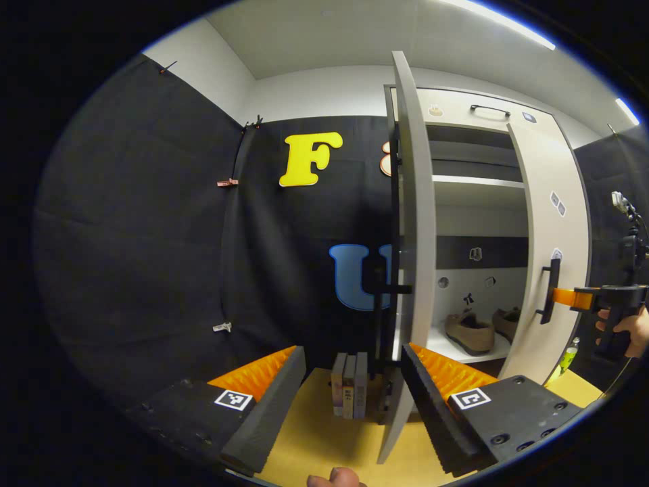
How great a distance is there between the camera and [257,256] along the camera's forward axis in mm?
925

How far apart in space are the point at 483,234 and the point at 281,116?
118.6 cm

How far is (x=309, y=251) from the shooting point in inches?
35.42

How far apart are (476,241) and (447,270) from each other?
152 millimetres

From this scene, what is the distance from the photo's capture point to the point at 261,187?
0.94 metres

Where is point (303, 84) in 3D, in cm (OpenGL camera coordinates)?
(-18.5, 115.6, -103.1)

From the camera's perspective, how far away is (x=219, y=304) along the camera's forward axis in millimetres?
821

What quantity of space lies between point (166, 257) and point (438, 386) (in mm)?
780

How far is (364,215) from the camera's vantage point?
34.11 inches

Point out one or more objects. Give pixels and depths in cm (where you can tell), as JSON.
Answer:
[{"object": "shoe cabinet", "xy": [481, 108], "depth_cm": 32.9}, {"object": "bottom shelf", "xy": [455, 348], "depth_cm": 40.4}, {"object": "wooden counter", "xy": [326, 439]}]

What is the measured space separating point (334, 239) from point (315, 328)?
1.477 feet

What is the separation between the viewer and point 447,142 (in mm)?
454

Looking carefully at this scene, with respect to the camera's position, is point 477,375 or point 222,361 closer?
point 477,375

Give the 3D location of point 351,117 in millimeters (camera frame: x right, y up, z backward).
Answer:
(111, 722, -912)

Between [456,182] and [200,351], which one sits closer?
[456,182]

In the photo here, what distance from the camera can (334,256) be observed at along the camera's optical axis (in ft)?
2.89

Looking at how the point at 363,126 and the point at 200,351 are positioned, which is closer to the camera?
the point at 200,351

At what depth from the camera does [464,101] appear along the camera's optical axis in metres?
0.35
